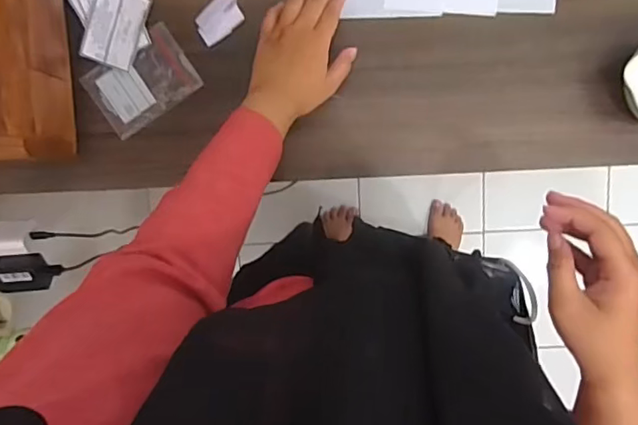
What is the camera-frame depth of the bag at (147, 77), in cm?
51.5
